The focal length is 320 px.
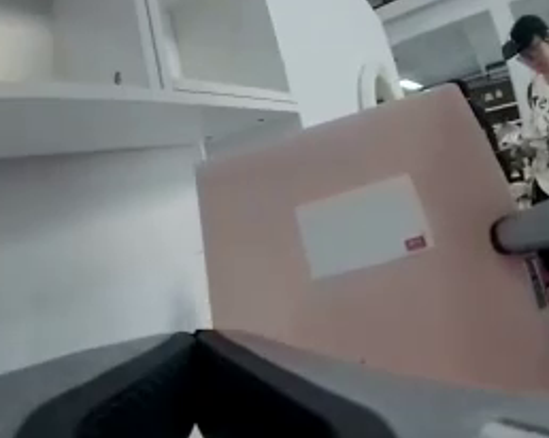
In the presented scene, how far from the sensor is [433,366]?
0.21 metres

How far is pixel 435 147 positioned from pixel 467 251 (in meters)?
0.08

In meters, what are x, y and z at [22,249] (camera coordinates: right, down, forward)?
(-0.361, 0.055, 0.379)

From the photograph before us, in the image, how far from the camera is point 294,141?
10.48 inches

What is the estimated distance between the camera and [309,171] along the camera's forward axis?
0.26m

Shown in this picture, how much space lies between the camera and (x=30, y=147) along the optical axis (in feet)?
1.09

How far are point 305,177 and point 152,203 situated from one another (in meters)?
0.41

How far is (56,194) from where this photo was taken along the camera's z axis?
424mm

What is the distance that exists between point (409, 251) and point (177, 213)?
488 millimetres

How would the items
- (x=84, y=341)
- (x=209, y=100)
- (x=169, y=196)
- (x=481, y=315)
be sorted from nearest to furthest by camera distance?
(x=481, y=315)
(x=209, y=100)
(x=84, y=341)
(x=169, y=196)

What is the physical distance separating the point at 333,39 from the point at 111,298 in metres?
1.40

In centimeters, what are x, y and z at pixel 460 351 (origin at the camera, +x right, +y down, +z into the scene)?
(12.7, 9.0, 20.8)

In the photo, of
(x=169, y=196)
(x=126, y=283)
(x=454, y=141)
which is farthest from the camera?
(x=169, y=196)

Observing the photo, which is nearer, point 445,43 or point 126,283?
point 126,283

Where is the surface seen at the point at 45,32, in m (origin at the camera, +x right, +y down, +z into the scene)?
(-0.358, -0.300, 0.379)

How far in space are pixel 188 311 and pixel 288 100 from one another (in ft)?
1.46

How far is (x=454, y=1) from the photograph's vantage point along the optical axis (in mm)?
3153

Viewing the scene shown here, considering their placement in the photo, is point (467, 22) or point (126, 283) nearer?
point (126, 283)

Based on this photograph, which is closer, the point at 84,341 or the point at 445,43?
the point at 84,341

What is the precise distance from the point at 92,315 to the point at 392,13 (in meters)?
4.40

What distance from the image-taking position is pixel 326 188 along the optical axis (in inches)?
9.89

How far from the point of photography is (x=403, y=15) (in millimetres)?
3480

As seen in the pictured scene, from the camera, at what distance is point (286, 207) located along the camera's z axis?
25.5cm
